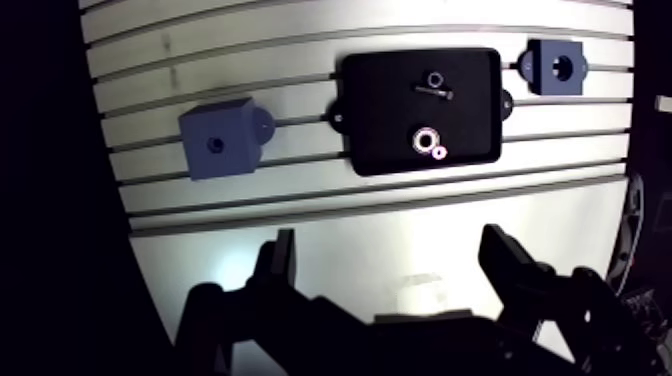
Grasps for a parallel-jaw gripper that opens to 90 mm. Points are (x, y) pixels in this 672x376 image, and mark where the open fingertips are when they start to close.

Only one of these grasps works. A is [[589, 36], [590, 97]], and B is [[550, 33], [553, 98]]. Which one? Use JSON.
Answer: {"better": "B", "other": "misses"}

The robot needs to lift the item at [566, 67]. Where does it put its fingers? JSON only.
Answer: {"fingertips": [[554, 33], [555, 98]]}

